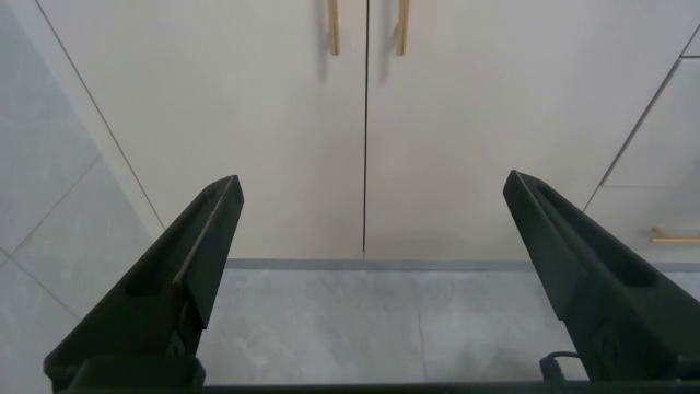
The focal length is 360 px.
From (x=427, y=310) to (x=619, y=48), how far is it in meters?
0.568

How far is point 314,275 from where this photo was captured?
83.5 centimetres

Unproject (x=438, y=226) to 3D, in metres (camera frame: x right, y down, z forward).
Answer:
(0.169, 0.045, 0.671)

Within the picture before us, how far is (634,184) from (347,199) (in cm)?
47.9

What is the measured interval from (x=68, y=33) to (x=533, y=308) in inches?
36.72

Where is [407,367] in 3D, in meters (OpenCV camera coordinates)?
(0.115, 0.322, 0.688)

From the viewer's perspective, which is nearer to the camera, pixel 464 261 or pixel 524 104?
pixel 524 104

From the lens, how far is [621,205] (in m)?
0.613

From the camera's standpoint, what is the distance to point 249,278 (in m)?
0.827

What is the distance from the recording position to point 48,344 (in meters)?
0.486

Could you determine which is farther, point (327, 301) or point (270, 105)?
point (327, 301)

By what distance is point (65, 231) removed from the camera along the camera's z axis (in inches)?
19.85

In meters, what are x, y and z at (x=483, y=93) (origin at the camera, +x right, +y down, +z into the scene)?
(0.184, -0.146, 0.478)

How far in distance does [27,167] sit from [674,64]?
0.830 m

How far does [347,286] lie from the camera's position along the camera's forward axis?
814 mm

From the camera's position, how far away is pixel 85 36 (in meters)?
0.441

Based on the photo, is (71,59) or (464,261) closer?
(71,59)

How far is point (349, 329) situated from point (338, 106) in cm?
46.9

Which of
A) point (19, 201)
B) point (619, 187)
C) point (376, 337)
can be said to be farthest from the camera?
point (376, 337)

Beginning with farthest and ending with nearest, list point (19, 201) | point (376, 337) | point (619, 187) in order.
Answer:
point (376, 337) > point (619, 187) > point (19, 201)

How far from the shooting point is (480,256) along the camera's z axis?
0.729 meters

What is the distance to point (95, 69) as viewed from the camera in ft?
1.542

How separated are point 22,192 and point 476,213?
674 mm
